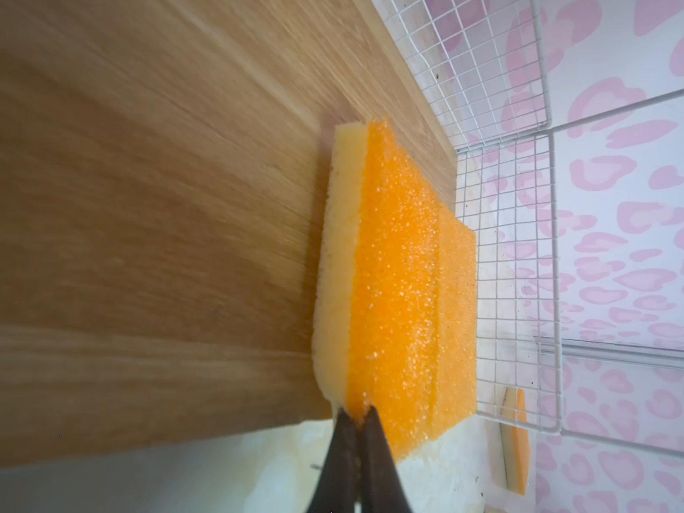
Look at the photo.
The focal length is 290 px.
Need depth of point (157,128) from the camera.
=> 0.071 meters
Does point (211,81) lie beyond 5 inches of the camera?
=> no
